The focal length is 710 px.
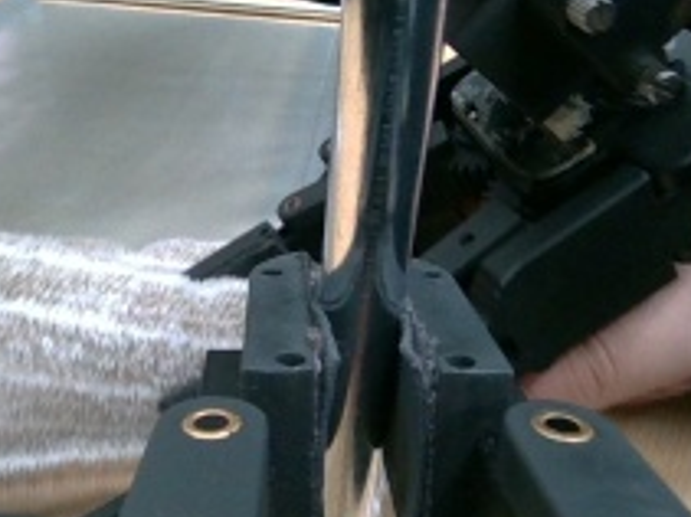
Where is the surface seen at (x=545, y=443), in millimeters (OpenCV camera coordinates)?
(19, 18, 69)

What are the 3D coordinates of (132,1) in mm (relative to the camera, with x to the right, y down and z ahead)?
(-162, -196, 532)

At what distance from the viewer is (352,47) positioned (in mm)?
75

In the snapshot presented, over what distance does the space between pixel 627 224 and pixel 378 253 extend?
0.077 m

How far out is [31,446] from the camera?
141 millimetres

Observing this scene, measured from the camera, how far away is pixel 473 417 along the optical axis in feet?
0.253

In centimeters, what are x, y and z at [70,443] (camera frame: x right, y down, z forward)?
(-5.8, 3.9, 14.4)

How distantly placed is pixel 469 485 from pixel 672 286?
4.13 inches

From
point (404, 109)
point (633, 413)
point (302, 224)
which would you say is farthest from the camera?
point (633, 413)

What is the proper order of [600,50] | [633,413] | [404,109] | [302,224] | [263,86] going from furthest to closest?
[263,86]
[633,413]
[302,224]
[600,50]
[404,109]

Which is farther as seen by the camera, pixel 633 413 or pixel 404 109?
pixel 633 413

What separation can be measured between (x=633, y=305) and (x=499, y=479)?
0.093 m

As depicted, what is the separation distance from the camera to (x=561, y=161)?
0.146 m

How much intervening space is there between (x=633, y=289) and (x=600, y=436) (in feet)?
0.284

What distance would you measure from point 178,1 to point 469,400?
530 mm

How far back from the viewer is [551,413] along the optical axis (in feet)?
0.244

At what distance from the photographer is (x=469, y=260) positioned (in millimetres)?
145

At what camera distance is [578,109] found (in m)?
0.144

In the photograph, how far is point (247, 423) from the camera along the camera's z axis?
70 millimetres

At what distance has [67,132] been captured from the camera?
33.8cm

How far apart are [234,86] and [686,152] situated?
30.9 cm

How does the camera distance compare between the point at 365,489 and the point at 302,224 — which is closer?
the point at 365,489

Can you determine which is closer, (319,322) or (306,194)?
(319,322)
